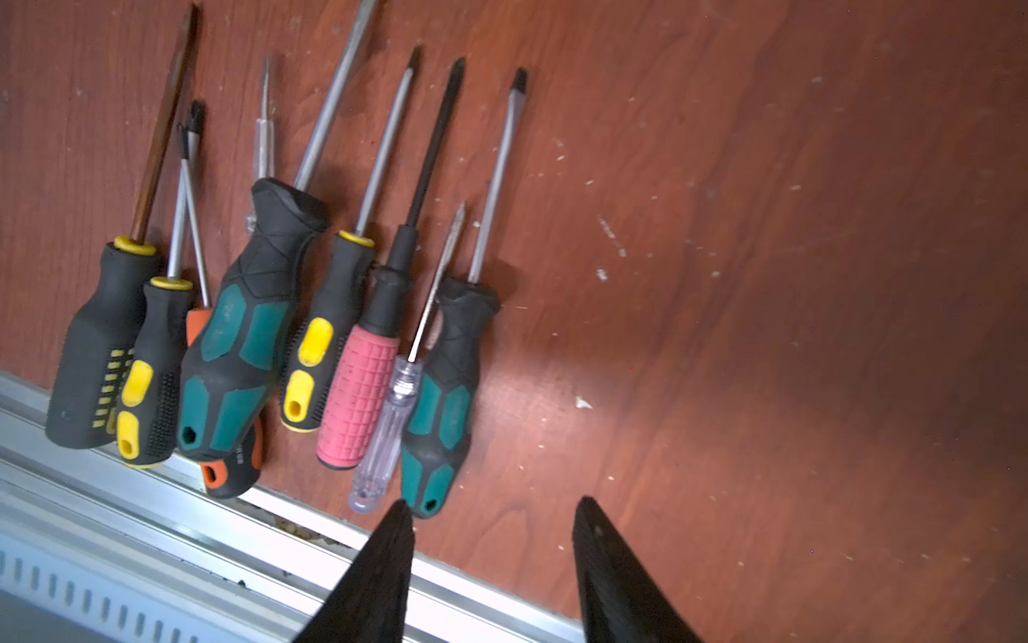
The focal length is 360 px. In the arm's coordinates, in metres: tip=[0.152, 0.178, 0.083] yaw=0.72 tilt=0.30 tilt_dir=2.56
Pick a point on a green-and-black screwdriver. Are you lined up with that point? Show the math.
Green-and-black screwdriver: pixel (445, 390)
Spot straight below the gripper: (504, 394)
Offset right in the image ≈ -0.023 m
Offset up in the image ≈ 0.012 m
Image right, in the arm's axes = (cos(yaw), sin(yaw)) = (cos(0.72), sin(0.72)) = (0.752, 0.659)
Image up, in the arm's axes = (-sin(yaw), cos(yaw)) = (-0.659, 0.752)
Move = offset right × image right + offset up × image up = -0.023 × (0.752, 0.659) + 0.012 × (-0.659, 0.752) = (-0.025, -0.006) m
Target = tip + move = (0.152, 0.178) + (-0.025, -0.006) = (0.127, 0.172) m
Length of the move = √((-0.025)² + (-0.006)²) = 0.026 m
Lined up (within 0.02 m)? 0.026 ≥ 0.02, so no
